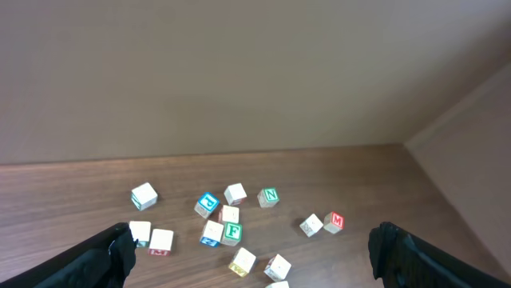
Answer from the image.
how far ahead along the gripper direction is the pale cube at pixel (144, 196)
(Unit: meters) 0.280
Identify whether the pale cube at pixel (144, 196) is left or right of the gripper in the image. left
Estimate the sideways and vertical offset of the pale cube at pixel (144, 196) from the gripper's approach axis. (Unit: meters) 0.187 left, then 0.197 down
